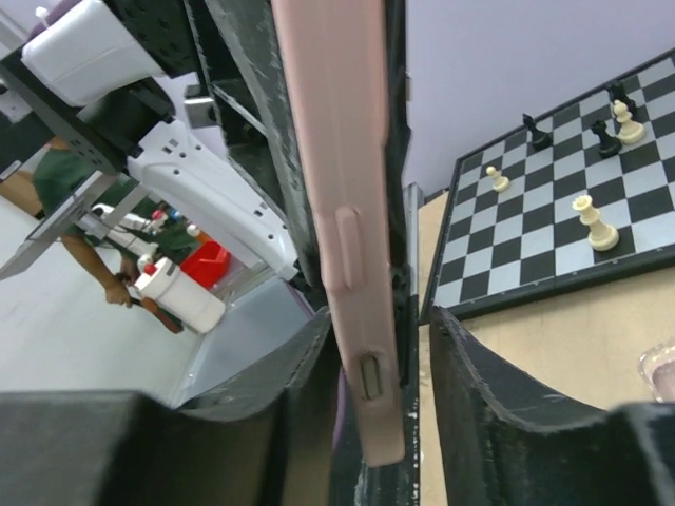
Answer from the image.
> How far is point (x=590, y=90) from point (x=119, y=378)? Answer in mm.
2870 millimeters.
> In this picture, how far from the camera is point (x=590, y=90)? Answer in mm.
560 millimeters.
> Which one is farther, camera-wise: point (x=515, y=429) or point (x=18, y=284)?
Point (x=18, y=284).
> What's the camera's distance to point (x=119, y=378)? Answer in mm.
2770 millimeters.
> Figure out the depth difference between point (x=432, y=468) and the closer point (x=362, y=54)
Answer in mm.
327 millimeters.
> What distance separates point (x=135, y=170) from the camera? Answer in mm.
461 millimeters.
